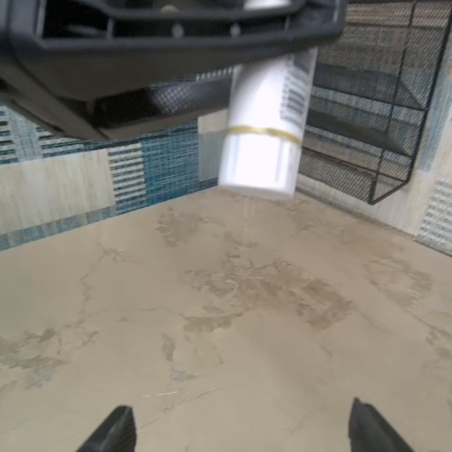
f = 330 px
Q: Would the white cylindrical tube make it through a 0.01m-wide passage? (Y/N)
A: N
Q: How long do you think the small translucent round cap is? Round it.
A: It measures roughly 0.02m.
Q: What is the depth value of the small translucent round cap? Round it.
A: About 0.09m from the camera.
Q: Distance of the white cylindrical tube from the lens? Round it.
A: Around 0.09m.
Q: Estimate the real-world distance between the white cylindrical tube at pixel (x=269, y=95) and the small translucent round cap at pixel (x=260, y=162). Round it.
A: I get 0.02m.
